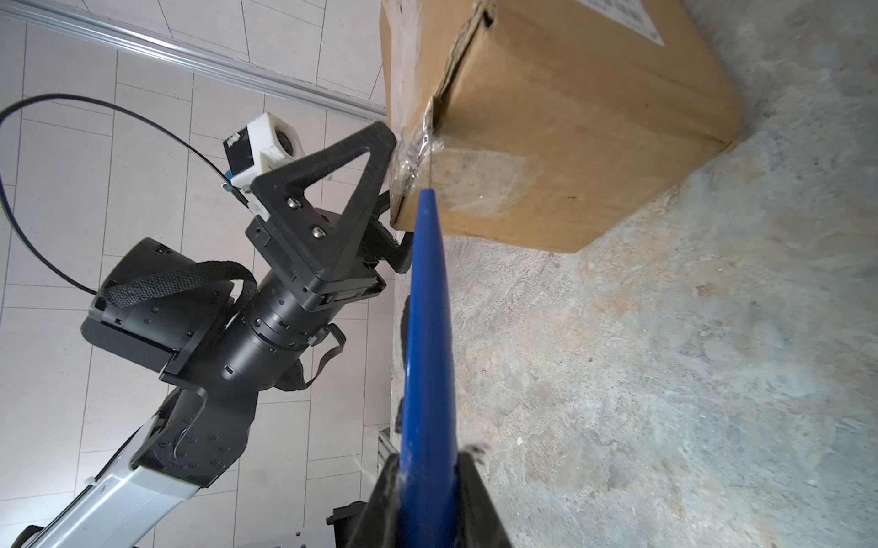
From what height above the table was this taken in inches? The camera is at 8.7 inches.
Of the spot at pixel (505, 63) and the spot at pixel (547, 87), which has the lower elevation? The spot at pixel (547, 87) is lower.
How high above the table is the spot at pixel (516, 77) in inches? Its height is 5.9 inches.
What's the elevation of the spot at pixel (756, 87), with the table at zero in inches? It's 0.0 inches up.
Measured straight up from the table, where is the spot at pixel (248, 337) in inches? It's 9.7 inches up.
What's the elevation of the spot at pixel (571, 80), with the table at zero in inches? Its height is 5.0 inches.
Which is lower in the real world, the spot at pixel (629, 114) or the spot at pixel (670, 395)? The spot at pixel (670, 395) is lower.
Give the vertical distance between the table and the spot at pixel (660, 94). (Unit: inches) Its height is 3.1 inches.
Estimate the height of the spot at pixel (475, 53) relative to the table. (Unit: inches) It's 6.6 inches up.
